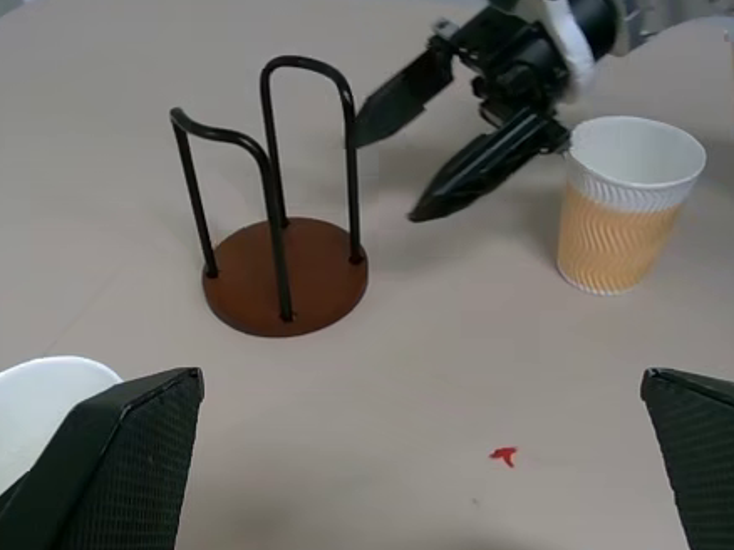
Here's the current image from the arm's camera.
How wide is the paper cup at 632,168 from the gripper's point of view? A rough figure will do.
6 centimeters
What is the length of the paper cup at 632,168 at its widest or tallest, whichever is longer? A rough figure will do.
10 centimeters
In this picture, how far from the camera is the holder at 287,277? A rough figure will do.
37 centimeters
